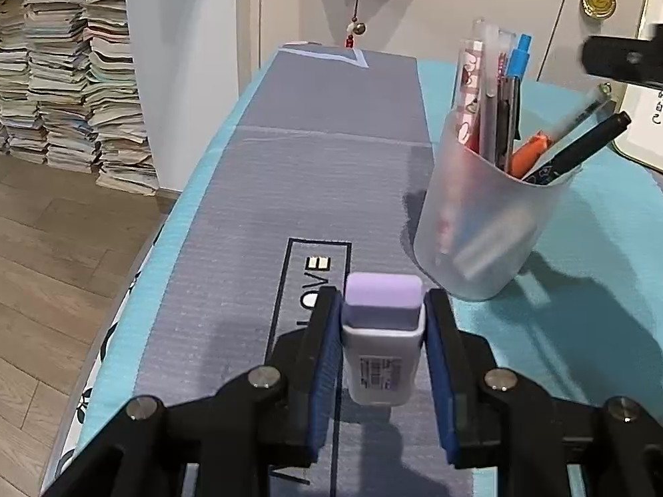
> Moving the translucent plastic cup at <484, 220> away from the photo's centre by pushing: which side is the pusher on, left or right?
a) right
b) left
b
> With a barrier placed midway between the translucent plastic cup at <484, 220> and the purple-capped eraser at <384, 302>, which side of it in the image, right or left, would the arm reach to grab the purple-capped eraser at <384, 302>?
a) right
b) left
b
